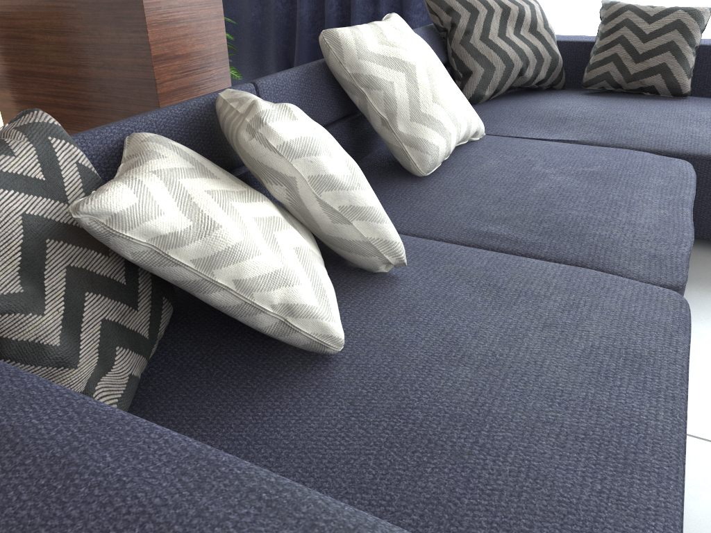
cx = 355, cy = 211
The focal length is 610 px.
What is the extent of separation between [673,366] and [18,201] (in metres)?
0.91

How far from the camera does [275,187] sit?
1.03 meters

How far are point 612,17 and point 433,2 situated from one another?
29.0 inches

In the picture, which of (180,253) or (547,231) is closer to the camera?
(180,253)

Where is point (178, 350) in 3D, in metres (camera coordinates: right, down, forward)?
(-0.28, 0.21, 0.95)

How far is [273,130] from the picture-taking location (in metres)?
0.97

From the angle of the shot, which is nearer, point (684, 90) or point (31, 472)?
point (31, 472)

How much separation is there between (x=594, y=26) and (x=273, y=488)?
3213 mm

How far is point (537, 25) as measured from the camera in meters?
2.49

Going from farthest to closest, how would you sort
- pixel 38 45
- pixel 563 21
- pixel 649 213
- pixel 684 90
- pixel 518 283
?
pixel 563 21, pixel 38 45, pixel 684 90, pixel 649 213, pixel 518 283

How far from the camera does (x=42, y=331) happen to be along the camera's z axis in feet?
2.23

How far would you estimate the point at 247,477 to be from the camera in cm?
47

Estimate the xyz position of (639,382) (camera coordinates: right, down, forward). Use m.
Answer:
(0.40, 0.24, 0.86)

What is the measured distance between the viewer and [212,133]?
1280 millimetres

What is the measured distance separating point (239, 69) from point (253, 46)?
0.22m

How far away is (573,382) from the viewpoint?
849mm

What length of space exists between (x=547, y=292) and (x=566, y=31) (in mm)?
2537

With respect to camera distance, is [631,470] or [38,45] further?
[38,45]

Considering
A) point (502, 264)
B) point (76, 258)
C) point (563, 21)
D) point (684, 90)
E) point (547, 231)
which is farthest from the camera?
point (563, 21)

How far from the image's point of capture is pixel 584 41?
260 cm

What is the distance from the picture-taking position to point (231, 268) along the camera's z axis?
0.82 meters

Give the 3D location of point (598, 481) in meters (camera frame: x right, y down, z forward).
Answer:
(0.27, 0.30, 0.69)

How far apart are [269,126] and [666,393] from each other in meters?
0.69
